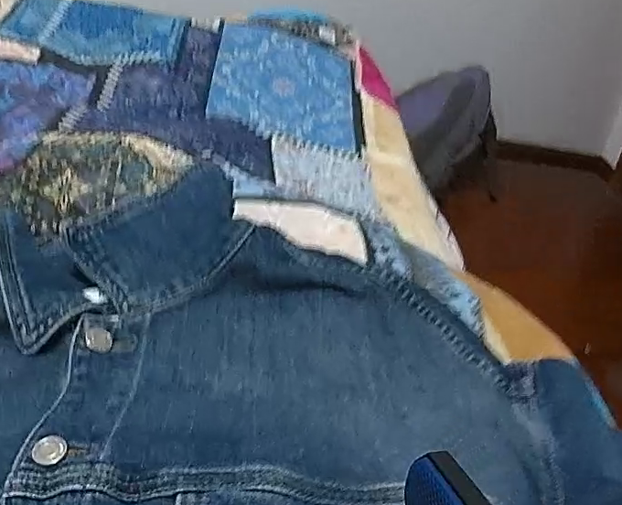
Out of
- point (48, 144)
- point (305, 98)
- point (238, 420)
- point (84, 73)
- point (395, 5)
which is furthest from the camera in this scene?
point (395, 5)

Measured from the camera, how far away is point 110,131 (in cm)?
45.7

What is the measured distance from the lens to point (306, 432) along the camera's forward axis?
240 mm

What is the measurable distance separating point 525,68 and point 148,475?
190.7 cm

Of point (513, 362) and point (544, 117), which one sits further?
point (544, 117)

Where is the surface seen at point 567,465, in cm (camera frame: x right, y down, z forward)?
(14.4, 10.6, 26.6)

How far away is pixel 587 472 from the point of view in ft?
0.862

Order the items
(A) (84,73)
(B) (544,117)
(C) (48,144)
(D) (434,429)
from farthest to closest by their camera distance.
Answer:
(B) (544,117)
(A) (84,73)
(C) (48,144)
(D) (434,429)

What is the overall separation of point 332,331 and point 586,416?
0.532 feet

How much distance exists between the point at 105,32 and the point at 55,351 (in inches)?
21.50

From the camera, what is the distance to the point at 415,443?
261 millimetres

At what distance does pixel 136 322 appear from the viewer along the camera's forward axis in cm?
31.2

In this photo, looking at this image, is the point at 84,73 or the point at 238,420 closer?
the point at 238,420

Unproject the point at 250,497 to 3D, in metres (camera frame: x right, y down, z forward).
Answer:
(-0.019, 0.088, 0.191)

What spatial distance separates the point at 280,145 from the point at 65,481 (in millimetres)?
498

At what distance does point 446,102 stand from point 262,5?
55.4 centimetres

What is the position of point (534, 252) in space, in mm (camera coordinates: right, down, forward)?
(655, -10, 1550)

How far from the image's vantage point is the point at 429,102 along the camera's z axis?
147.8 centimetres

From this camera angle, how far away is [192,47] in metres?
0.685

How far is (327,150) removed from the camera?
0.668m

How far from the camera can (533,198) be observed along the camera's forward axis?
5.929ft

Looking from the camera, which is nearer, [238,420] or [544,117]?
[238,420]

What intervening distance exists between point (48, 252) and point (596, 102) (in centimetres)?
213.6
